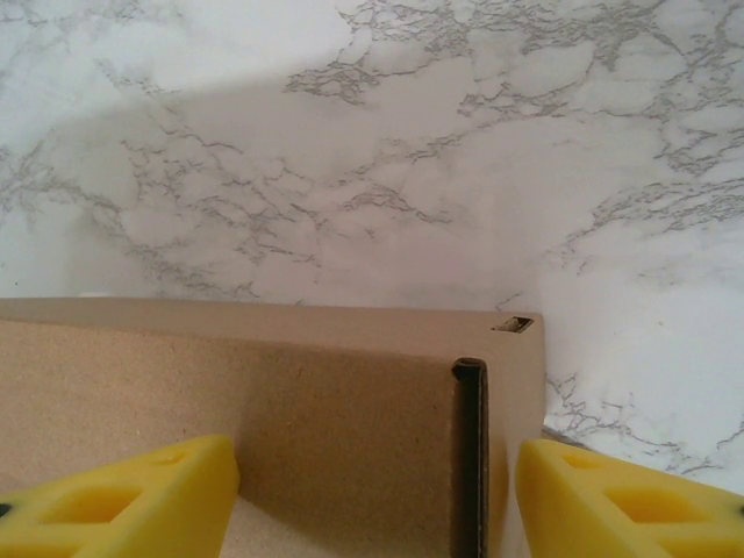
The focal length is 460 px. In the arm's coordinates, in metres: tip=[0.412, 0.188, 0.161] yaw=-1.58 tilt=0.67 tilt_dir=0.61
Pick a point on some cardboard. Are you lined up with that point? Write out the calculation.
Cardboard: pixel (378, 423)
Going straight down, the gripper lands at: (374, 459)
Offset right in the picture ~ 0.005 m
Offset up in the picture ~ 0.009 m
Picture right, in the arm's axes = (cos(yaw), sin(yaw)) = (cos(-1.58), sin(-1.58)) = (-0.009, -1.000)
Picture up, in the arm's axes = (-sin(yaw), cos(yaw)) = (1.000, -0.009)
Move = offset right * picture right + offset up * picture up = 0.005 * (-0.009, -1.000) + 0.009 * (1.000, -0.009) = (0.009, -0.005) m
Goal = tip + move = (0.412, 0.188) + (0.009, -0.005) = (0.421, 0.183) m
Length of the move = sqrt(0.009**2 + (-0.005)**2) = 0.010 m
Lined up (within 0.02 m)? 0.010 < 0.02, so yes
